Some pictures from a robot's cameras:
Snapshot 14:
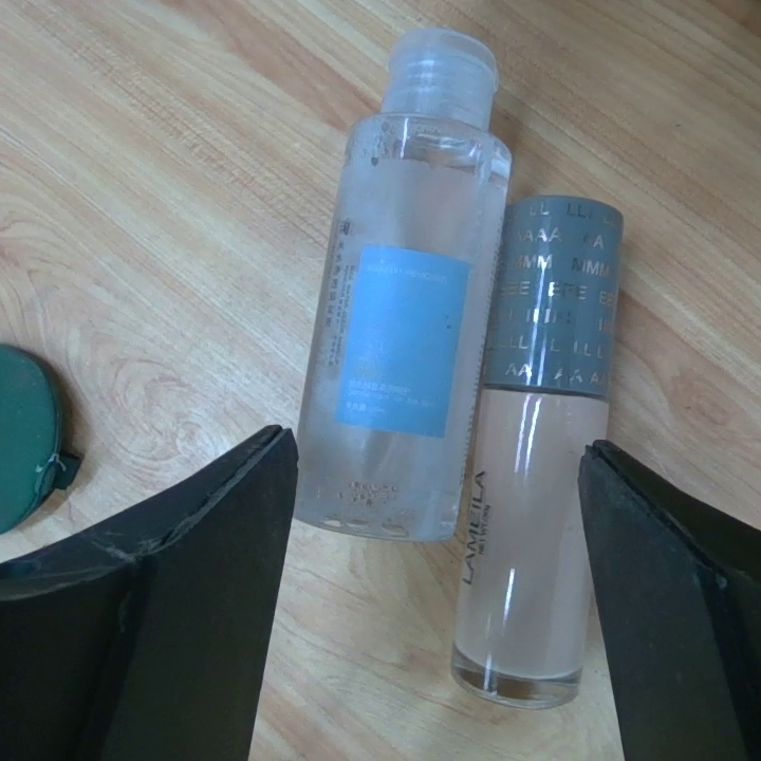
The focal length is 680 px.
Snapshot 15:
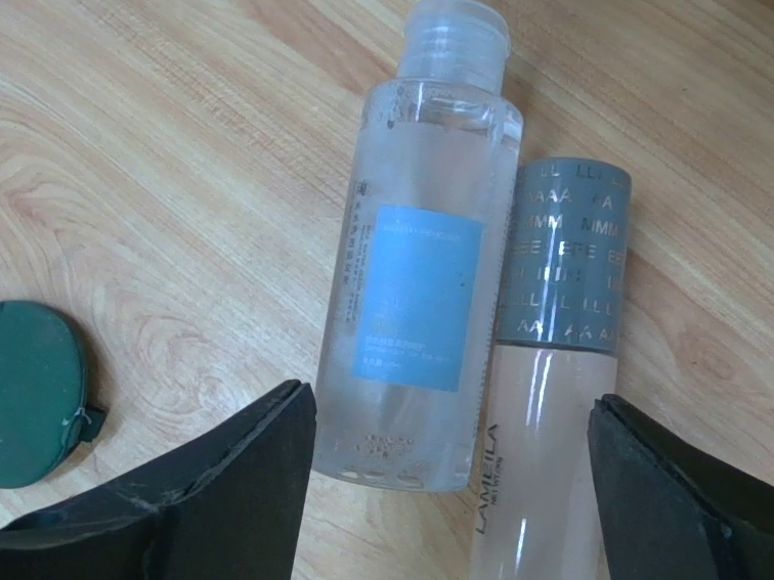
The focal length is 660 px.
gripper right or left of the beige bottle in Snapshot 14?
left

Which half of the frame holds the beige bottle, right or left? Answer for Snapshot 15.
right

